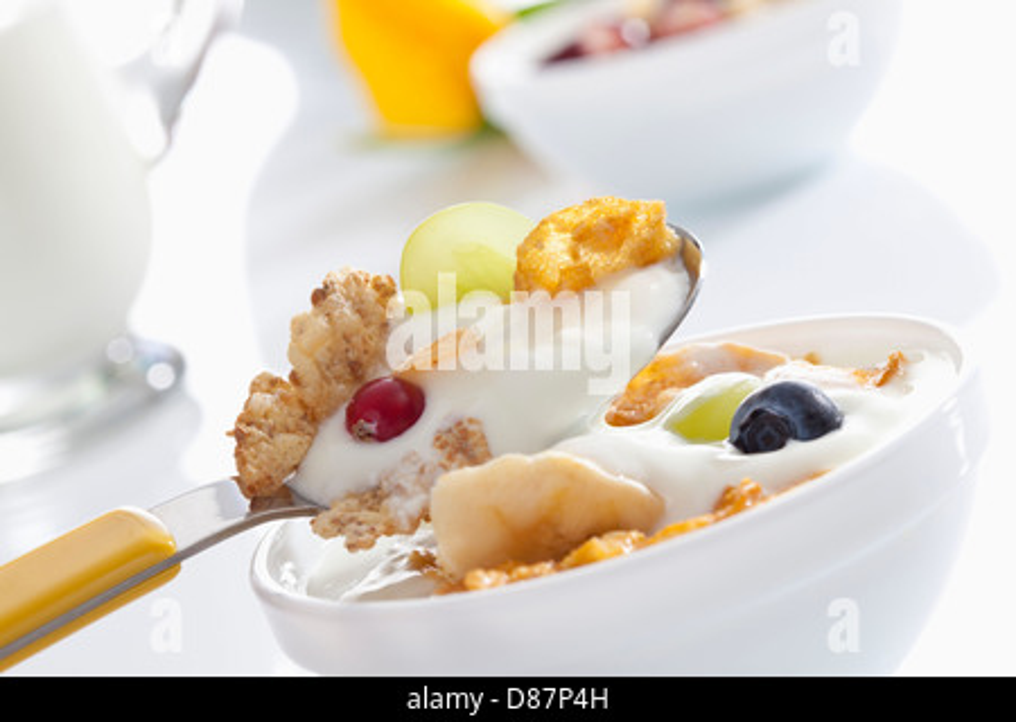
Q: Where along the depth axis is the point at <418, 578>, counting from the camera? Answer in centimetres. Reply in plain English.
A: The estimated depth of the point at <418, 578> from the camera is 33.5 centimetres.
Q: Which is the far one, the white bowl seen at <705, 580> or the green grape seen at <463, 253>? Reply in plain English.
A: Comparing the white bowl seen at <705, 580> with the green grape seen at <463, 253>, the object at greater depth is the green grape.
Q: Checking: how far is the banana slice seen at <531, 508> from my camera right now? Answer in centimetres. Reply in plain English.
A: The camera sees the banana slice seen at <531, 508> at a depth of 32.3 centimetres.
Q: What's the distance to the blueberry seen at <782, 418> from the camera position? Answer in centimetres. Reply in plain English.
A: The distance between the lens and the blueberry seen at <782, 418> is 32.7 centimetres.
